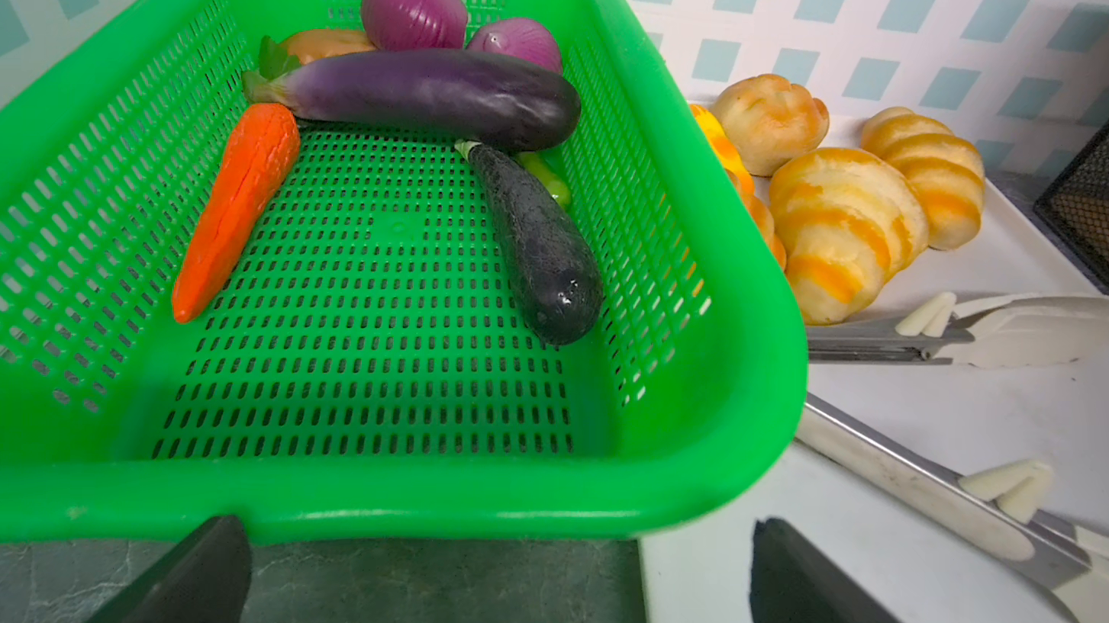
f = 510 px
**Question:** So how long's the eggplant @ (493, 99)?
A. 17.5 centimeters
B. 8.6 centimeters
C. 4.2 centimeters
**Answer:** A

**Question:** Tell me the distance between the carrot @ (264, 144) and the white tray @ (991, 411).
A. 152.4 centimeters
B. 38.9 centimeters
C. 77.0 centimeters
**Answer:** B

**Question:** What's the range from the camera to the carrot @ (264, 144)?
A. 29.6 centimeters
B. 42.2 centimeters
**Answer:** A

